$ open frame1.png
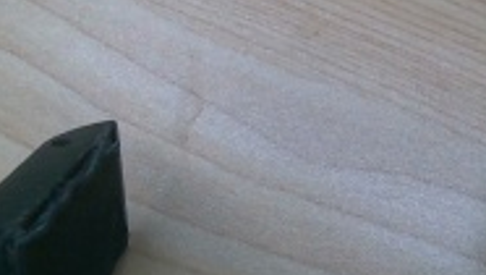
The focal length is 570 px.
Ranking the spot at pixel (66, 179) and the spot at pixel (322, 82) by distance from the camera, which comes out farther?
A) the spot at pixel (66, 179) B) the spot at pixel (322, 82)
B
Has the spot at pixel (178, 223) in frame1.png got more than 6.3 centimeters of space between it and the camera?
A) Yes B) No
A
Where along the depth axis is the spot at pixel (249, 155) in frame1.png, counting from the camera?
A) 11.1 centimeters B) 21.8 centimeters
A
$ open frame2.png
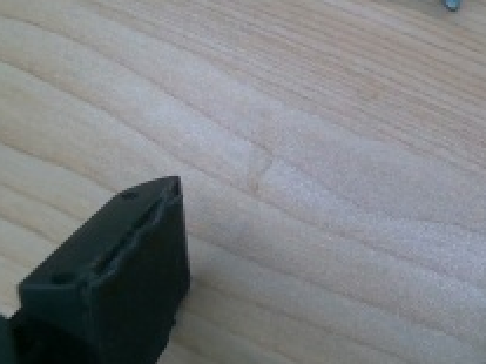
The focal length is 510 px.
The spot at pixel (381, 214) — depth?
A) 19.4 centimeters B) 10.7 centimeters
B
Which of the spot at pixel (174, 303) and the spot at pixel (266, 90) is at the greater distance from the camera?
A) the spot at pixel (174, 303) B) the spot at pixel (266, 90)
B
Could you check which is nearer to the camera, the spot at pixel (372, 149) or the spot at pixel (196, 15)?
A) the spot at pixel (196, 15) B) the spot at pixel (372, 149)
B
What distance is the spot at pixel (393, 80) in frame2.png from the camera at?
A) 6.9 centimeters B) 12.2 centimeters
B
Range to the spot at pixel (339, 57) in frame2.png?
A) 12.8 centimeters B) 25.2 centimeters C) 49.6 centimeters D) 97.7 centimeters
A
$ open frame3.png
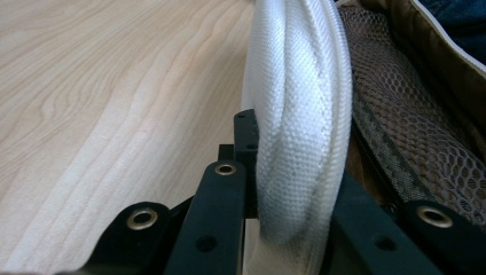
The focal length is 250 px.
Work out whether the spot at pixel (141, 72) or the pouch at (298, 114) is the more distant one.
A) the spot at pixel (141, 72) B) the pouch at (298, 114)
A
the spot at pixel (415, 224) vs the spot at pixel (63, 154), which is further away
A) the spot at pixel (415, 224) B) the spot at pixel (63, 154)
B
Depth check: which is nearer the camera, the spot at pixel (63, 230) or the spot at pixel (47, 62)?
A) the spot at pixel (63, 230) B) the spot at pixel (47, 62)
A
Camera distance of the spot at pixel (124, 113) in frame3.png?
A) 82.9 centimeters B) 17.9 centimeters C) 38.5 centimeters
B
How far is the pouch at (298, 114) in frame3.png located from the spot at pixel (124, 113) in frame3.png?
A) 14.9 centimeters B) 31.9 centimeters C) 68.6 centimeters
A
